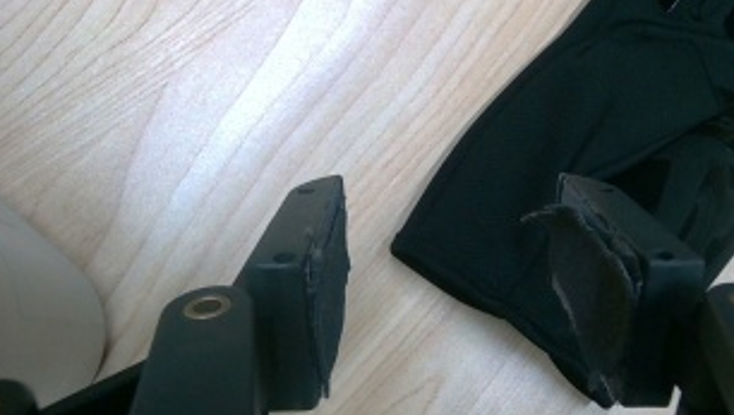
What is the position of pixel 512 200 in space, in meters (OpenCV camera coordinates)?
(0.048, -0.002, 0.169)

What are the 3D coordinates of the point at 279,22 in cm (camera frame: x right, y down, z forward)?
(-3.1, -6.6, 19.4)

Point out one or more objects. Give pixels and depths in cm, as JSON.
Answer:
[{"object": "near-centre glove", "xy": [651, 109], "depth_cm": 17.4}]

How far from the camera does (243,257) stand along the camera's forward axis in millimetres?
173

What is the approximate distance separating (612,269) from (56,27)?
195mm

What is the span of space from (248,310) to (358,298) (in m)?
0.098

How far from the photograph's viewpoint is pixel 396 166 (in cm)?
18.3

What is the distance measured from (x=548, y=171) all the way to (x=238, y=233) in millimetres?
105

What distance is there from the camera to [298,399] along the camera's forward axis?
84mm

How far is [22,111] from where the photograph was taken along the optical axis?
0.598ft

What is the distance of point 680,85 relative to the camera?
17.7 cm

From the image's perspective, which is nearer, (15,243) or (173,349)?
(173,349)

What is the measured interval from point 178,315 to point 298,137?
0.377ft

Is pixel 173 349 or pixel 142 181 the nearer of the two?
pixel 173 349

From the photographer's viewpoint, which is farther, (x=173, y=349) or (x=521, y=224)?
(x=521, y=224)

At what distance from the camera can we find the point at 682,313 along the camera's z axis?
7.3cm

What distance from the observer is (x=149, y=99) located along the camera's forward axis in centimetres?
18.5

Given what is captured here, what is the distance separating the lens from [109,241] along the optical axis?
0.173 m
